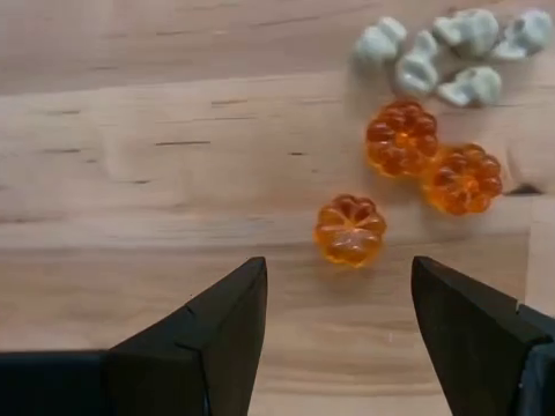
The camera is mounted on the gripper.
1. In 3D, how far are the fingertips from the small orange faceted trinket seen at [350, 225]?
0.7 inches.
